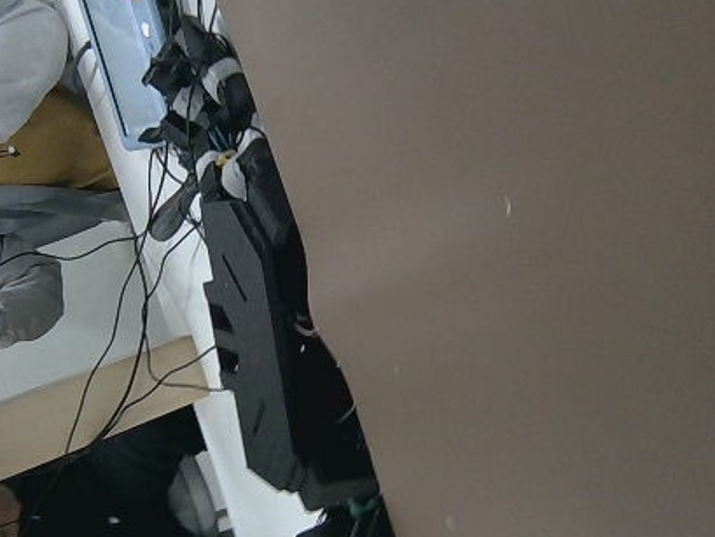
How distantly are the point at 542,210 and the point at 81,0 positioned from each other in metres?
0.852

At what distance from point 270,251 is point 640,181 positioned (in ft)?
1.046

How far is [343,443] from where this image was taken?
25.38 inches

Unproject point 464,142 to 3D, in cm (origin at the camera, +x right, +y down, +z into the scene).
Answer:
(5.5, -6.5, 43.2)

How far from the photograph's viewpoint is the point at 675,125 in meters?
0.331

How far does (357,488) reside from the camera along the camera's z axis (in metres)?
0.640

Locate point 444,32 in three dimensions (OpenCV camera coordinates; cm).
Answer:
(4.4, -11.9, 42.0)

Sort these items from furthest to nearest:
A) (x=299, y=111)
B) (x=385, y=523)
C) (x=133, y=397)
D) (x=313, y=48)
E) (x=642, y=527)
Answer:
(x=133, y=397) > (x=385, y=523) > (x=299, y=111) > (x=313, y=48) > (x=642, y=527)

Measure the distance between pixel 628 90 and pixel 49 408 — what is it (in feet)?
3.040

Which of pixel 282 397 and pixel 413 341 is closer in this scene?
pixel 413 341

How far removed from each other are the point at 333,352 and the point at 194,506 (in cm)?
108.1

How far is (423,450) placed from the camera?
1.800 ft

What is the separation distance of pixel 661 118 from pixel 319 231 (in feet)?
0.935

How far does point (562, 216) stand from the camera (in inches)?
15.43

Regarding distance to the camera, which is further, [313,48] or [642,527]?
[313,48]

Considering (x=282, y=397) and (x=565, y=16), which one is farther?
(x=282, y=397)

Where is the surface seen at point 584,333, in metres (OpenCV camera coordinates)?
(0.110, 0.032, 0.402)

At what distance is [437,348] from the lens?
0.503 metres

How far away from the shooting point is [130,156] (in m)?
1.162

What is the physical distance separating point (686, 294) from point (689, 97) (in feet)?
0.267

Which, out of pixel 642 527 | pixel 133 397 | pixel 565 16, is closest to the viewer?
pixel 565 16

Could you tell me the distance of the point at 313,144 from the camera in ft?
1.808

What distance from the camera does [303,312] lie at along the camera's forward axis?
25.38 inches
